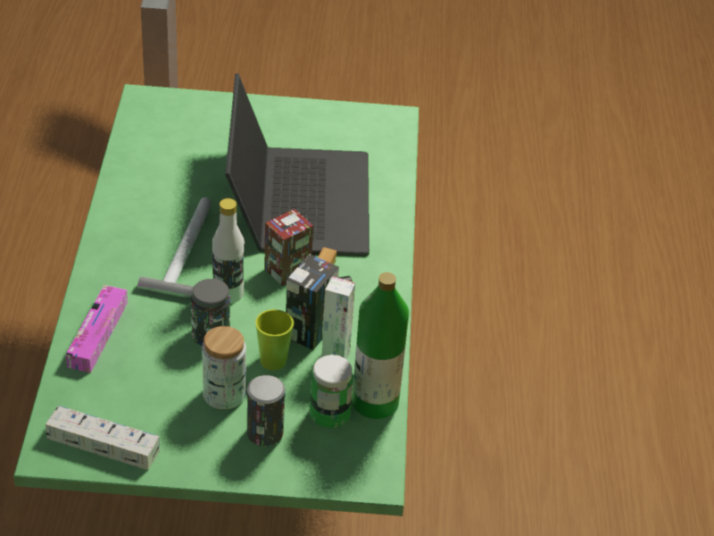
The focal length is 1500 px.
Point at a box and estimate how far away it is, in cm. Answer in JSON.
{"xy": [286, 245], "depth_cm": 291.2}
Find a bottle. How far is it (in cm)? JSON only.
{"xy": [228, 251], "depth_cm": 284.1}
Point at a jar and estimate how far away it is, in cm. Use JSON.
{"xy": [331, 391], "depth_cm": 264.2}
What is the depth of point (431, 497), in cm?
363.5
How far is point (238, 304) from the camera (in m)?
2.936
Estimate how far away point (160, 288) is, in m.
2.926
